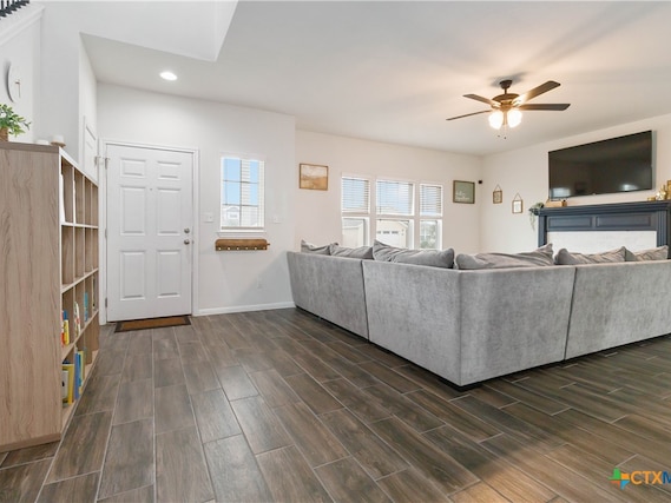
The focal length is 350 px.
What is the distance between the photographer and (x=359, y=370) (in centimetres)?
251

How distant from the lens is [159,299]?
402 centimetres

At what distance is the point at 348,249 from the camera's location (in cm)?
360

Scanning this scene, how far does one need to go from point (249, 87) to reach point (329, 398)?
11.1ft

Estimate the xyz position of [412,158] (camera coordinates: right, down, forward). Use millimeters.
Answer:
(1428, -1740, 6470)

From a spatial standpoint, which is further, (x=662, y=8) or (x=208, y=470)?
(x=662, y=8)

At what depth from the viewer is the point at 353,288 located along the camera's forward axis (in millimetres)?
3215

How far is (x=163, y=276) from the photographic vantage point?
4036mm

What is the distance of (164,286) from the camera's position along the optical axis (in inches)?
159

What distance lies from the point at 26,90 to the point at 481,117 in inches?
193

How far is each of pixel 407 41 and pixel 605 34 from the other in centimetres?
156

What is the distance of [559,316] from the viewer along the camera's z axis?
8.22 feet

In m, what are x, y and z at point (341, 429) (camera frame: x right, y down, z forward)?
(0.03, 0.89, 1.73)

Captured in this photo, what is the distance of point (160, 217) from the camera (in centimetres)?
401

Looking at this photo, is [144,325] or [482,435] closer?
[482,435]

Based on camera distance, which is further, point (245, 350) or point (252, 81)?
point (252, 81)

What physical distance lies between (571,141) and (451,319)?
5243mm

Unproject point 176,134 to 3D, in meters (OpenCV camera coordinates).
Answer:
(-1.88, -1.38, 4.07)

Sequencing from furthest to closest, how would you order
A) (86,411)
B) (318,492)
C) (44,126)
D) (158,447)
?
(44,126) > (86,411) > (158,447) > (318,492)

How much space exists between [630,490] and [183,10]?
4.43 meters

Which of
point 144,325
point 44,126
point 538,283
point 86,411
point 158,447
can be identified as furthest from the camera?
point 144,325

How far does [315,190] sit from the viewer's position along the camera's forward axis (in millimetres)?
5525

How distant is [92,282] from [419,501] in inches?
109
